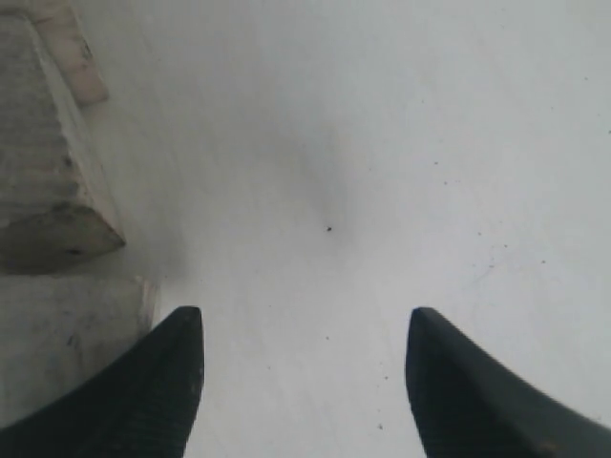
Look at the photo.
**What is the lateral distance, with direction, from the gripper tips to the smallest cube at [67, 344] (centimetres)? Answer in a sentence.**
The left-right offset of the smallest cube at [67, 344] with respect to the end effector is 4.9cm left.

